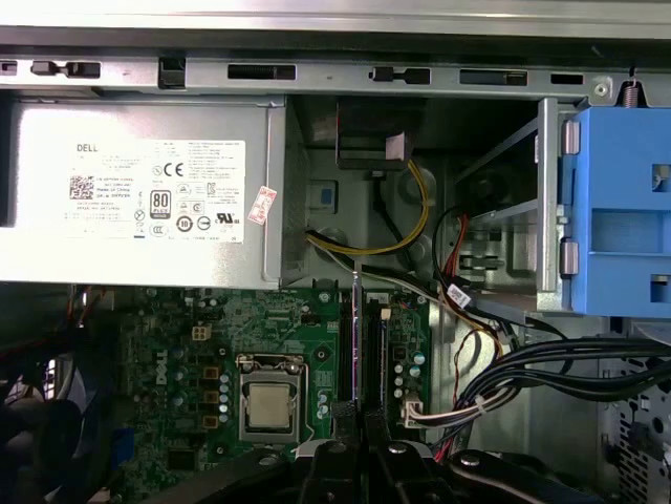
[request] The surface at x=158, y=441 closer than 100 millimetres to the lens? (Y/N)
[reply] N
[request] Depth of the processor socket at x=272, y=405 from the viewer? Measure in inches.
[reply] Around 12.1 inches
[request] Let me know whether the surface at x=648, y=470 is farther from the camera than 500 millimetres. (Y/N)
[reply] N
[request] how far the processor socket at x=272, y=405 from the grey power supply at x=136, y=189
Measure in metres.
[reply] Around 0.195 metres
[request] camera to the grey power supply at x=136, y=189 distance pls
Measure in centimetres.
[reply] Around 17.4 centimetres
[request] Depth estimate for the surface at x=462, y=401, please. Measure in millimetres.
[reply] Around 256 millimetres
